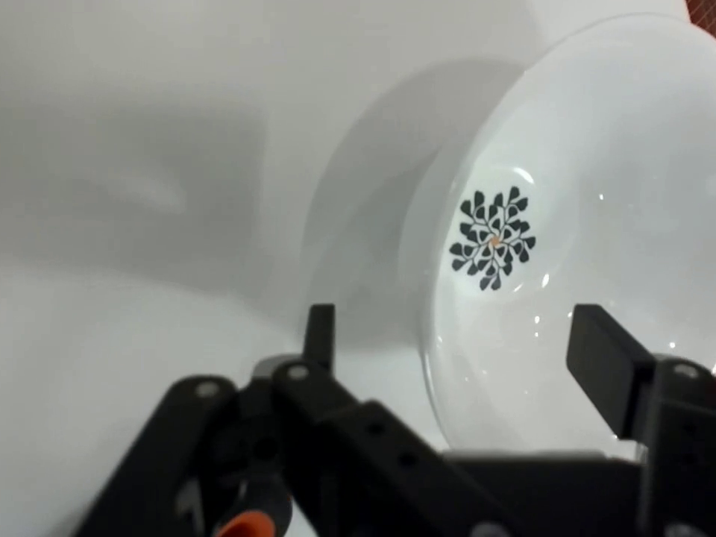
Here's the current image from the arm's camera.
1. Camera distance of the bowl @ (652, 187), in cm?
Roughly 21.4 cm.
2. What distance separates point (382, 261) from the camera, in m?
Its depth is about 0.200 m.
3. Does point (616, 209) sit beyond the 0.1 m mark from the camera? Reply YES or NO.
YES
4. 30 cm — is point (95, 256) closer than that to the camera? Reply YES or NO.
YES
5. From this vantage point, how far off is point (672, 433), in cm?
Close to 9.3 cm.
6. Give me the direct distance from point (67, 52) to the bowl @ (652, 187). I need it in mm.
approx 204 mm
